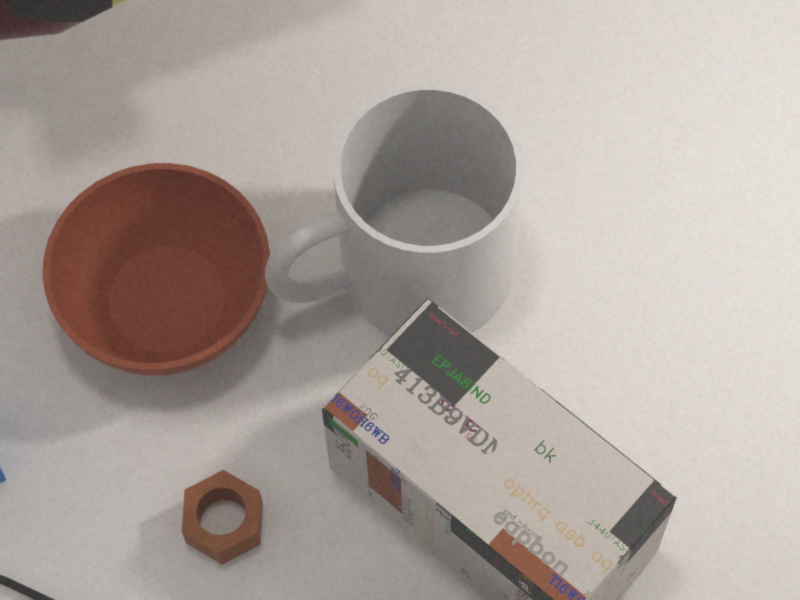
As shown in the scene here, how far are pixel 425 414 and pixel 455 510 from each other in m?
0.042

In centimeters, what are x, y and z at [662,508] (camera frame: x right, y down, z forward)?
(10.3, 8.1, 78.6)

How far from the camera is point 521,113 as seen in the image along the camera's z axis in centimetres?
94.2

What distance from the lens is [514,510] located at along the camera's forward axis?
0.786 metres

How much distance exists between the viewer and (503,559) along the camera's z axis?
2.555ft

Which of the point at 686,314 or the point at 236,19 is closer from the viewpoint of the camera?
the point at 686,314

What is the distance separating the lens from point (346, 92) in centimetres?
94.7

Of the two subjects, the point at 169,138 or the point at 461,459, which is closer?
the point at 461,459

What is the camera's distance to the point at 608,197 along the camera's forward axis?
92.3 centimetres

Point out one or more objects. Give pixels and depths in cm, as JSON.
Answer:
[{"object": "bowl", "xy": [156, 268], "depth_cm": 90.7}, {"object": "nut", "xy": [215, 493], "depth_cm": 85.6}]

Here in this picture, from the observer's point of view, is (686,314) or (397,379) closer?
(397,379)

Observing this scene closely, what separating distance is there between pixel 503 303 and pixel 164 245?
15.6 cm

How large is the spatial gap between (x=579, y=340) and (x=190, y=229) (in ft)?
0.597

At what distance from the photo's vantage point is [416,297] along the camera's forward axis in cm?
84.9

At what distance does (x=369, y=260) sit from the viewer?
2.741ft

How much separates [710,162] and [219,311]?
0.776 feet

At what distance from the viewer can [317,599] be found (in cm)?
84.8

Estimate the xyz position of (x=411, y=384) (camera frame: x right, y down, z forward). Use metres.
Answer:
(0.005, 0.034, 0.808)
